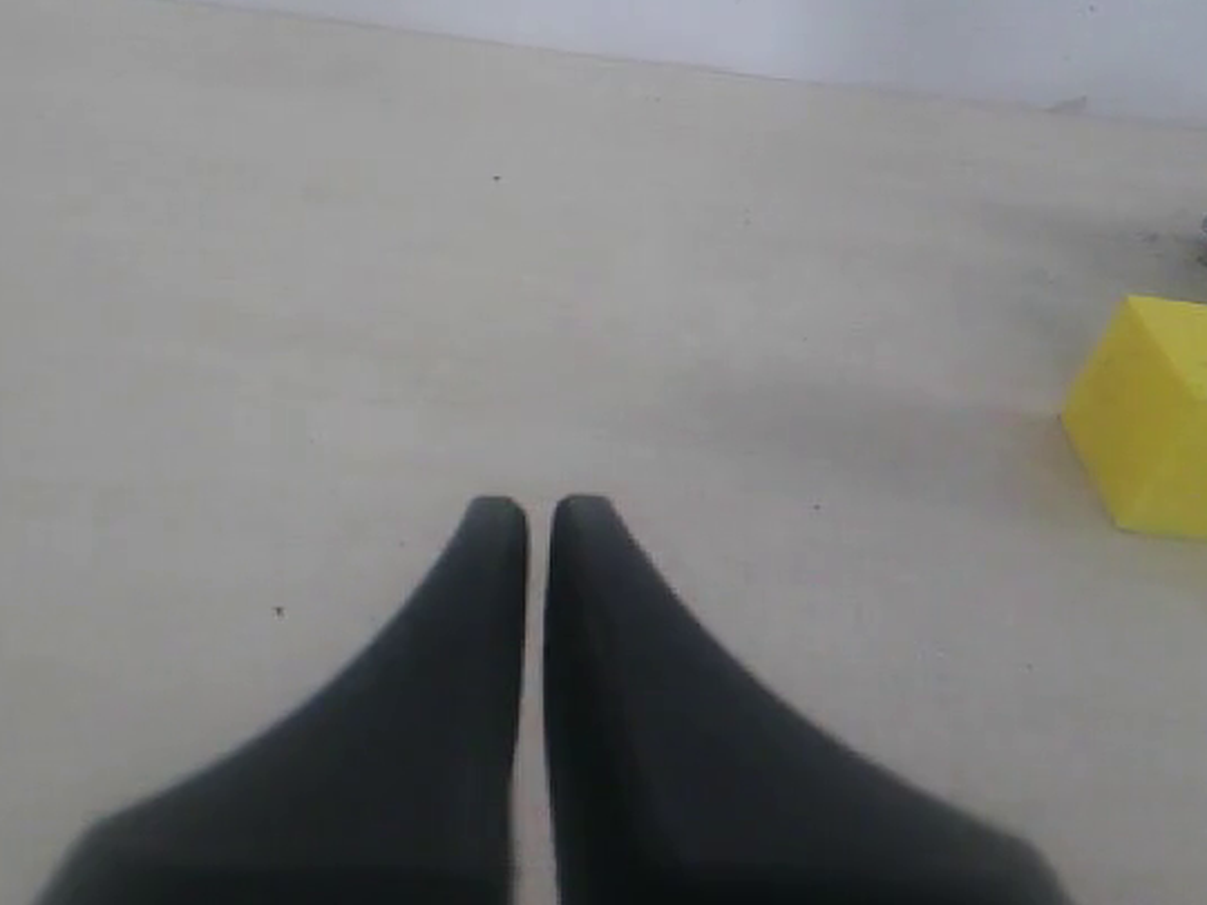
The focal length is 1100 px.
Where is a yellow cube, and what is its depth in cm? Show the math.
Location: (1170, 401)
Opposite edges: (1167, 302), (1167, 532)
Span in the image = 532 - 302 = 230 px
True span: about 8.2 cm
Distance = focal length * true span / span in the image = 1100 * 8.2 / 230 = 39.2 cm
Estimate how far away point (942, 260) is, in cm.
52.8
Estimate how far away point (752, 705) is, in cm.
7.7
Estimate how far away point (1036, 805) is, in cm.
29.5
